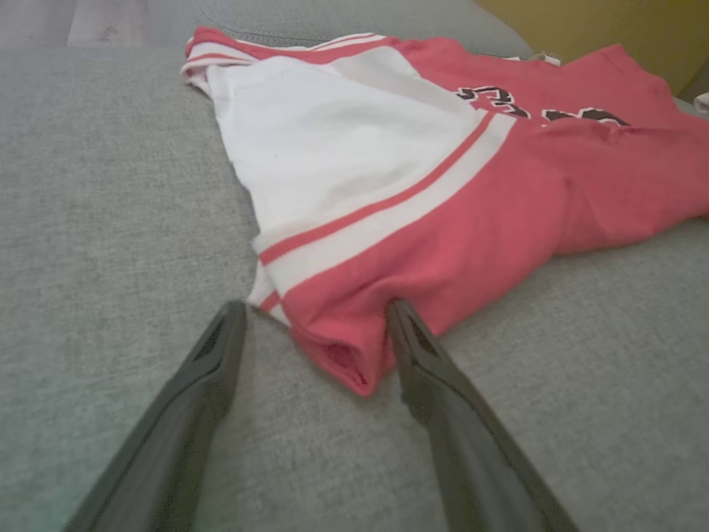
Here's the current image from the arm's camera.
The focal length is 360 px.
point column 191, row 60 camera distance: 18.3 cm.
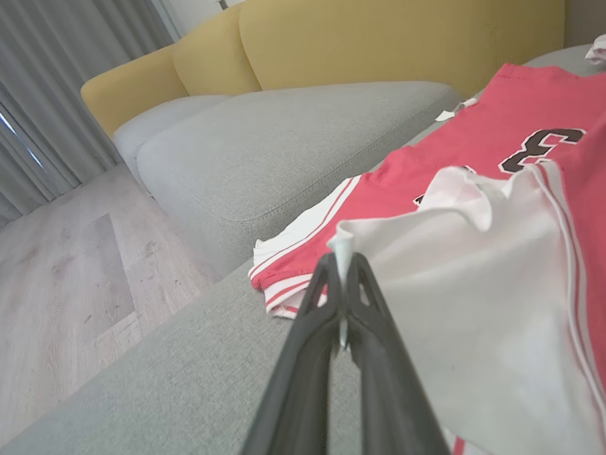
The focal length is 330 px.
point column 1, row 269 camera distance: 196.0 cm.
